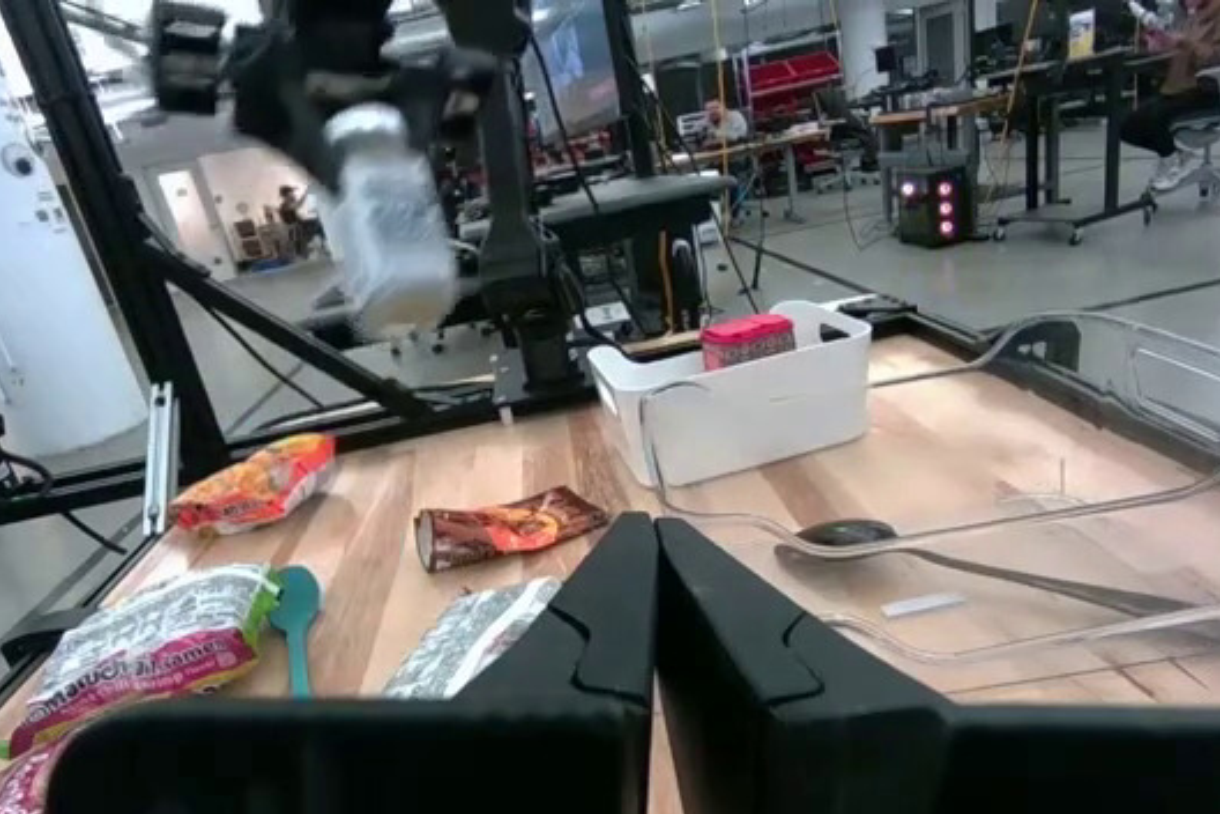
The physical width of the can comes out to 6 cm.
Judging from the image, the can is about 12 cm long.
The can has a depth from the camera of 36 cm.
